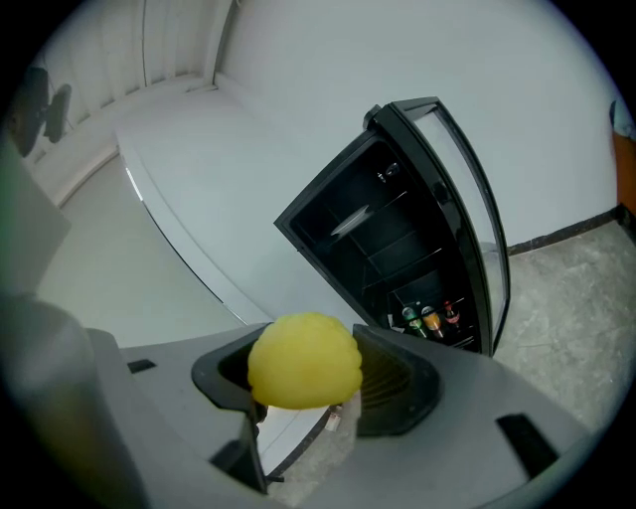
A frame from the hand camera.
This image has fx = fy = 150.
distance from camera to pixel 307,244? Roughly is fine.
about 44 cm
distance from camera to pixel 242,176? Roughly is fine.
about 81 cm
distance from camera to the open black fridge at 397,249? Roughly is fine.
about 65 cm
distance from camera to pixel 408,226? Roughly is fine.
about 59 cm
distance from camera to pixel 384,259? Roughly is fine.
about 69 cm
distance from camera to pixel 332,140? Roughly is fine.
about 78 cm
